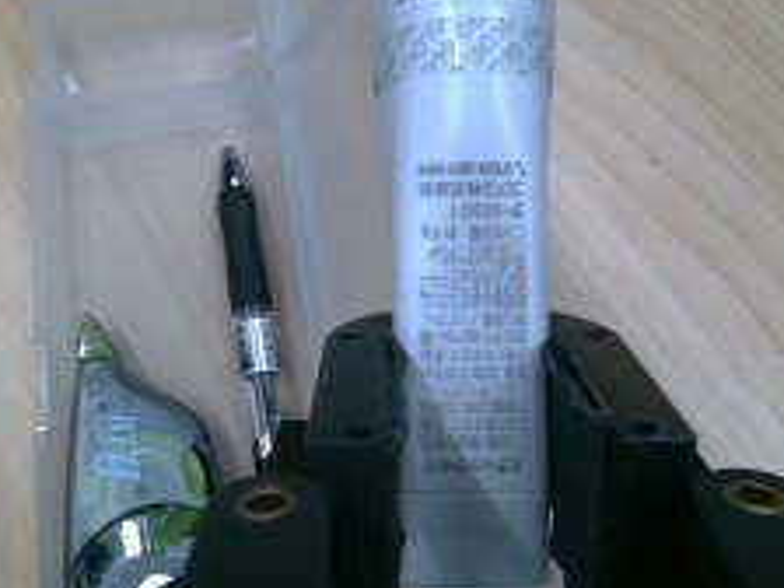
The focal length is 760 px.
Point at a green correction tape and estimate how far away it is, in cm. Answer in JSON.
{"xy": [141, 488], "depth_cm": 19.0}
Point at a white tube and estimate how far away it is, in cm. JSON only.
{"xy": [470, 418], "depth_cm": 9.4}
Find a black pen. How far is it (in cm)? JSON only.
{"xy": [253, 316], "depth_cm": 21.2}
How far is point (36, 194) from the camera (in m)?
0.232
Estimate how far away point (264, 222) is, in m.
0.231
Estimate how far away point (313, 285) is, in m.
0.225
